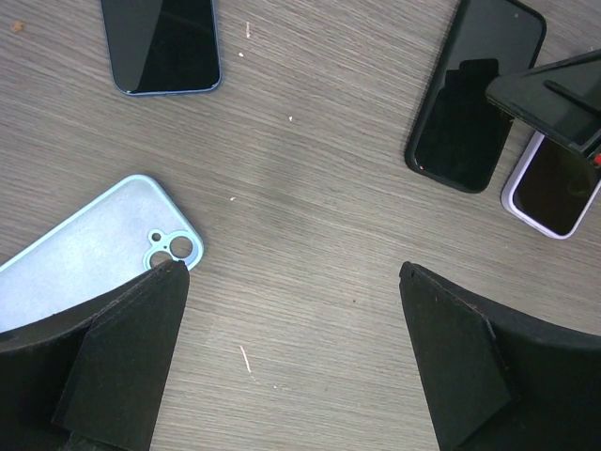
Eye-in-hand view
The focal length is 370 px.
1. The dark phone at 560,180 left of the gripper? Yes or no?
no
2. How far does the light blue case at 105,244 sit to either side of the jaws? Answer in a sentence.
The TCP must translate sideways to align with the light blue case at 105,244, by 13.1 centimetres left.
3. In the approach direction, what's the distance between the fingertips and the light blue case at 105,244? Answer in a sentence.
The light blue case at 105,244 lies ahead of the gripper tips, along the gripper axis, by 7.2 centimetres.
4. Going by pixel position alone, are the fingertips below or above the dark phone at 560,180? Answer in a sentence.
The fingertips appear below the dark phone at 560,180 in the picture.
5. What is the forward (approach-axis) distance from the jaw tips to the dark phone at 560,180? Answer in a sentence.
The approach depth from the fingertips to the dark phone at 560,180 is about 14.6 centimetres.
